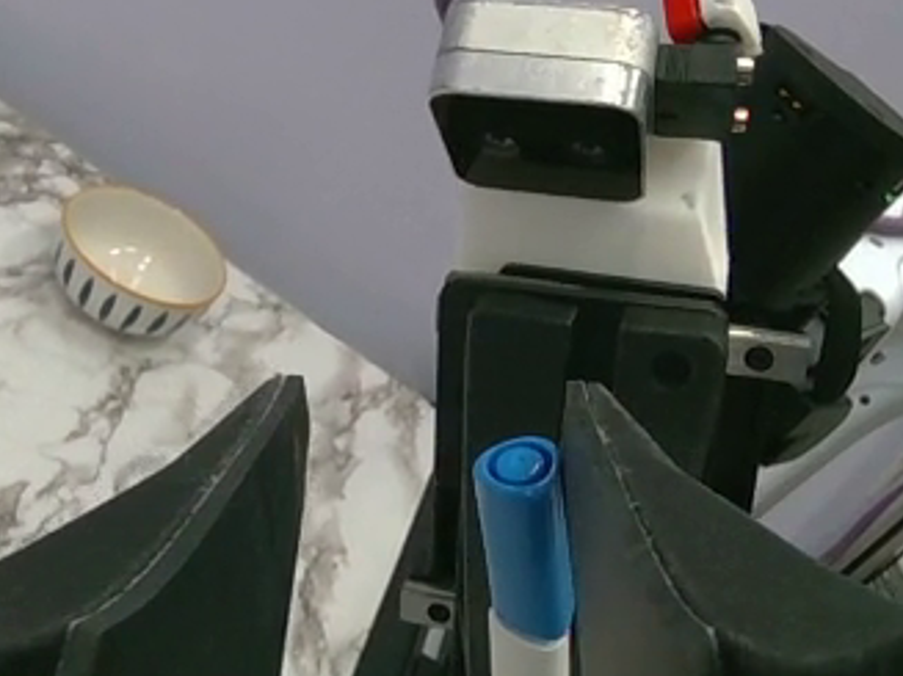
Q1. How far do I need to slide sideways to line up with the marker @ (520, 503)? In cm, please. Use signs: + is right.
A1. 1.1

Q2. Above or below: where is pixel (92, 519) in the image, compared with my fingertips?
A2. below

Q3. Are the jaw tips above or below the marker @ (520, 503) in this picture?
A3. above

